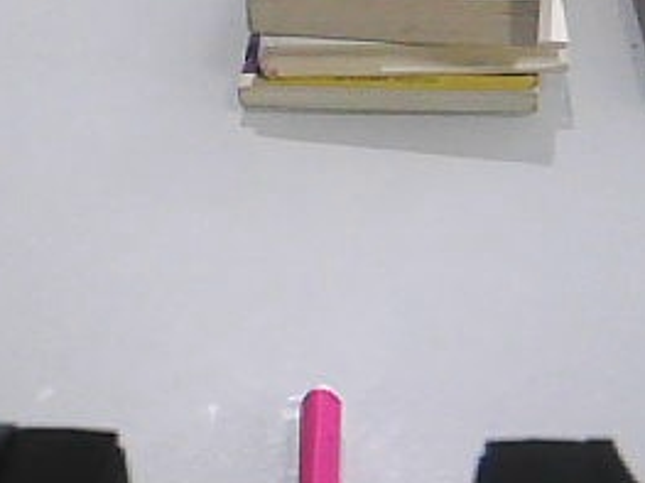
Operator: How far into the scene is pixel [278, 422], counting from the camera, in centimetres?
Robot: 47.6 centimetres
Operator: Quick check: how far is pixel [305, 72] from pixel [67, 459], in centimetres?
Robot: 51.8 centimetres
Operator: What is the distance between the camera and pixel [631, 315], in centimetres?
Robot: 51.1 centimetres
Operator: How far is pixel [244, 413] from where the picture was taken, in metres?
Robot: 0.480 metres
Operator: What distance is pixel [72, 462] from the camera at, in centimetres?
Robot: 10.9 centimetres
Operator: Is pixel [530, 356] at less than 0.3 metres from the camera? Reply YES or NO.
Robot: NO
